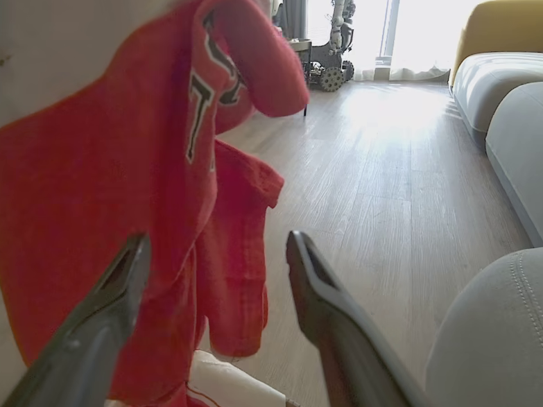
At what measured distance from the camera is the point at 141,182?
0.131 metres

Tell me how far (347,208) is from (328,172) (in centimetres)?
31.8

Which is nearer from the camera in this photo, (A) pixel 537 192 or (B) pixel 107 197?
(B) pixel 107 197

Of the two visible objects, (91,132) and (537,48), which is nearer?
(91,132)

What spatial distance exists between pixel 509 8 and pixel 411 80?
4.281 feet

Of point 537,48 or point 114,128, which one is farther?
point 537,48

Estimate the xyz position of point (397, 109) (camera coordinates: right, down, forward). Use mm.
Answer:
(866, -664, 2563)

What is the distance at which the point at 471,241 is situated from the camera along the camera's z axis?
1.106m

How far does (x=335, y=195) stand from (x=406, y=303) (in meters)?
0.554

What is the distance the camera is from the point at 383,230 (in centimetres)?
113.9

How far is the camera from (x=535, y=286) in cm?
40.4

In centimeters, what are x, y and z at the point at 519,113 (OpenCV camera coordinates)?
(82.5, -30.5, 127.7)

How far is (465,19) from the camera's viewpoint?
8.439 feet

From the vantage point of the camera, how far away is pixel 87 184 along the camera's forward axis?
0.128 m

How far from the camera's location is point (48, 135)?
125 mm

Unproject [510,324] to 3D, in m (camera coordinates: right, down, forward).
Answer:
(0.235, 0.120, 0.388)

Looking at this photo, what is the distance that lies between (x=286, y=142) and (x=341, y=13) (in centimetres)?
183.1

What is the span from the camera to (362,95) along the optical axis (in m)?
3.068

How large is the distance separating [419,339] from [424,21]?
11.477ft

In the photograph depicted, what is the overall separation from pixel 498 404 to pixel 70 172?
0.402 metres

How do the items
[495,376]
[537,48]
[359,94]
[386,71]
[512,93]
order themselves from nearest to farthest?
1. [495,376]
2. [512,93]
3. [537,48]
4. [359,94]
5. [386,71]

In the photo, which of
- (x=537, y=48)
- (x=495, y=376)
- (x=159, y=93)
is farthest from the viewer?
(x=537, y=48)

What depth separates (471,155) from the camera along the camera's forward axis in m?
1.746
